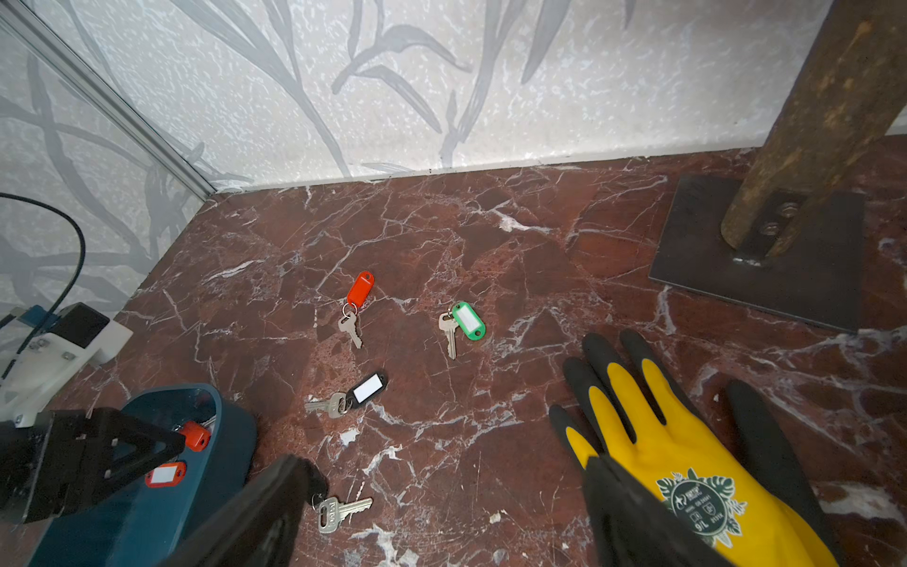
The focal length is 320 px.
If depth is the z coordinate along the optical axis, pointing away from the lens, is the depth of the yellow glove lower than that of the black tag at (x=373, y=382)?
yes
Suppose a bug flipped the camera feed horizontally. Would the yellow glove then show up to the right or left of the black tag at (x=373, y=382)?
left
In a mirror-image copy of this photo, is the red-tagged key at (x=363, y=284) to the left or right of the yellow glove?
right
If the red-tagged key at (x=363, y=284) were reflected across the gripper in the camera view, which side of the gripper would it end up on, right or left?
right
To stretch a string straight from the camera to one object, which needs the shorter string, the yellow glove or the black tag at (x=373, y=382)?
the yellow glove
